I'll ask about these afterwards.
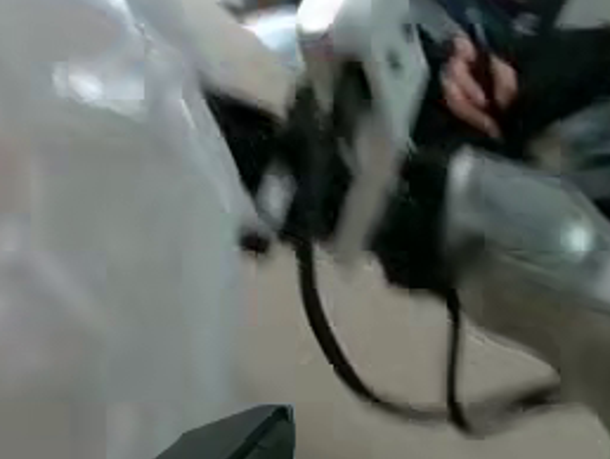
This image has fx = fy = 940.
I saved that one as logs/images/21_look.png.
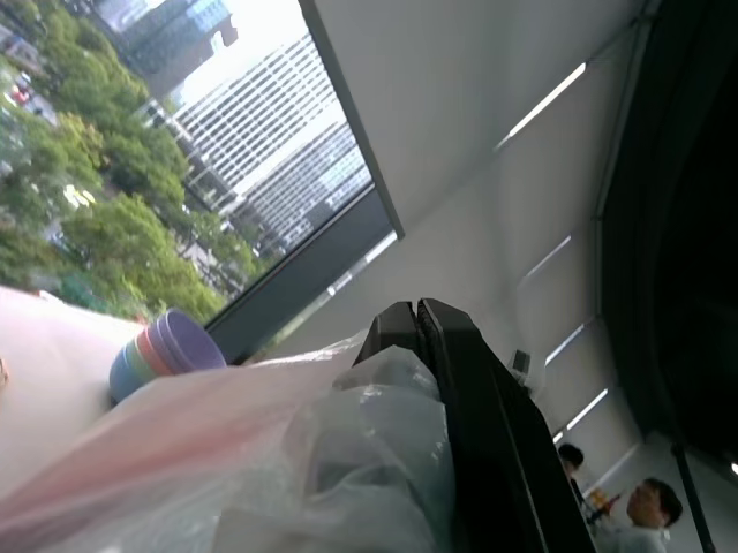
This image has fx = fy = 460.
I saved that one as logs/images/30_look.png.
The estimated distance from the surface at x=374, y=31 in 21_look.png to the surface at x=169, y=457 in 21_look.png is 260 mm.
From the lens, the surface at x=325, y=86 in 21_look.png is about 333 mm away.
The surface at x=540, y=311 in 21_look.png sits 358 mm from the camera.
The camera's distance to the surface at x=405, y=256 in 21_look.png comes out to 370 mm.
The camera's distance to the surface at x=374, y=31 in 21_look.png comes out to 327 mm.
